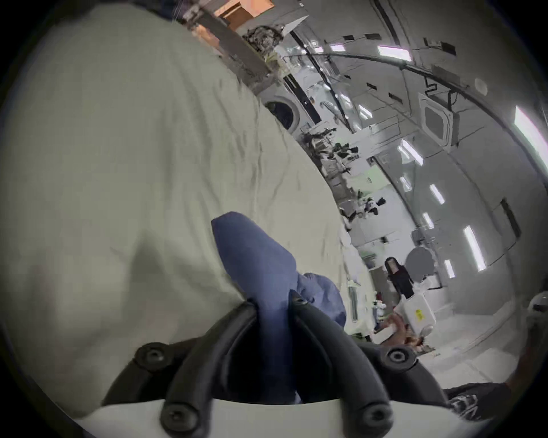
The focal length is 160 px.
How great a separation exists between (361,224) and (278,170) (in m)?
4.936

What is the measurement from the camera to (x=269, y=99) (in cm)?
118.9

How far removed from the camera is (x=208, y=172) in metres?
0.216

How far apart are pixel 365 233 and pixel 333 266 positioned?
4771 mm

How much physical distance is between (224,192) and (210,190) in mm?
28

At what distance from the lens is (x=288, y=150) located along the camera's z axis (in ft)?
2.141

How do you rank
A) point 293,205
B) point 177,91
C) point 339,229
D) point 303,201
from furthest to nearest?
point 339,229
point 303,201
point 293,205
point 177,91

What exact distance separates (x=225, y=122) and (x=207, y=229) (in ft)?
0.804

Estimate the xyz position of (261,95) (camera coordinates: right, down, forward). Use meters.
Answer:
(-0.114, -1.079, 1.153)

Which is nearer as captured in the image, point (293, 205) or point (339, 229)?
point (293, 205)

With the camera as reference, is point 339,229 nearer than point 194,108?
No

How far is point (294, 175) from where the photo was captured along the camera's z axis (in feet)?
1.880

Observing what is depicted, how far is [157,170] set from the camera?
14.4cm

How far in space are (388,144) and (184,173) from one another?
321.20 inches

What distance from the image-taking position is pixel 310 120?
4.486 feet

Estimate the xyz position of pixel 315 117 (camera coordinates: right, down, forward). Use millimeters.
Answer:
(399, -988, 1337)

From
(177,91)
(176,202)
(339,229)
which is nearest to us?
(176,202)

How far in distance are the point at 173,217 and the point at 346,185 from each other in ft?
18.696

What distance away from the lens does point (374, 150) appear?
5928 millimetres

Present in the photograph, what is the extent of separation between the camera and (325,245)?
1.966ft

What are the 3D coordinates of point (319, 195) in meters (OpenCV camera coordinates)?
(0.236, -0.127, 0.820)

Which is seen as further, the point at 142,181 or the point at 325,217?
the point at 325,217

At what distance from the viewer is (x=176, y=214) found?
0.508ft
